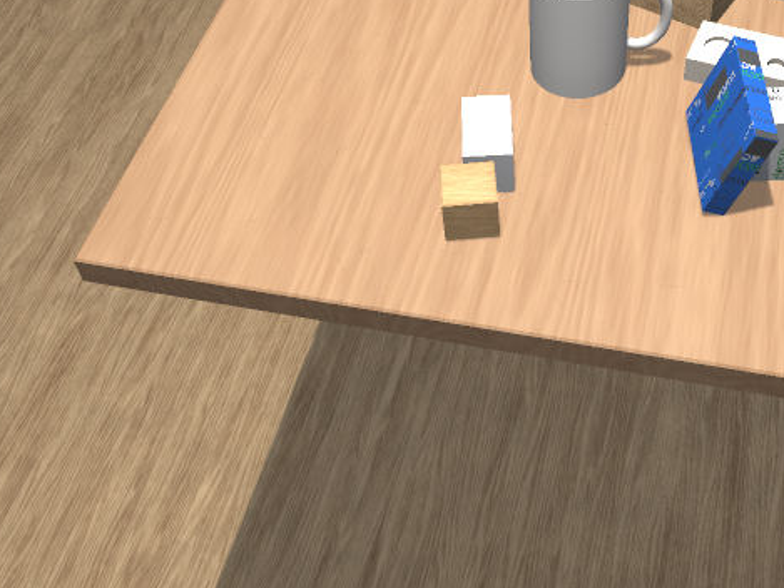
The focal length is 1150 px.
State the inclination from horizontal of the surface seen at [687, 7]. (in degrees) approx. 90°
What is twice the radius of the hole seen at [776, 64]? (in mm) approx. 15 mm
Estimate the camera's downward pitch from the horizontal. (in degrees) approx. 52°
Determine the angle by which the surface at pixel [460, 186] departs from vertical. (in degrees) approx. 90°
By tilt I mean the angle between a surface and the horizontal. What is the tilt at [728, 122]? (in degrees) approx. 69°
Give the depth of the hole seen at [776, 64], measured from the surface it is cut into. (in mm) approx. 6 mm
